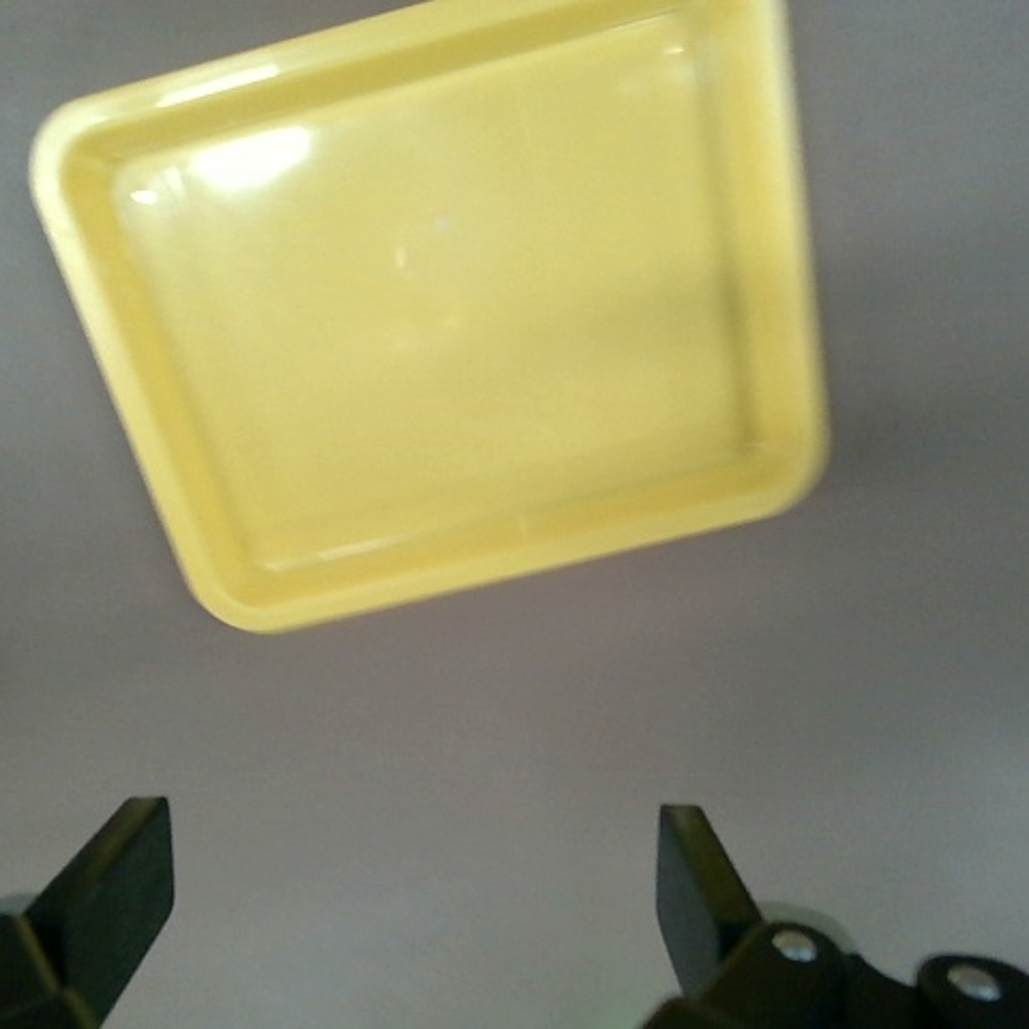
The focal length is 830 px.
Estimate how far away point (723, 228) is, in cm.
40.9
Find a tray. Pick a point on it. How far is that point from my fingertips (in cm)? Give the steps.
Where the fingertips would meet: at (422, 819), depth ~ 16.4 cm
Tray: at (440, 279), depth ~ 41.3 cm
Ahead = object depth - fingertip depth = 41.3 - 16.4 = 24.9 cm
Right of the fingertips ~ -0.7 cm
Down from the fingertips ~ -17.8 cm
Total distance = sqrt(ahead**2 + right**2 + down**2) = sqrt(24.9**2 + (-0.7)**2 + (-17.8)**2) = 30.6 cm
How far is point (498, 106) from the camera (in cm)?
38.7
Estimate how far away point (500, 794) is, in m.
0.523
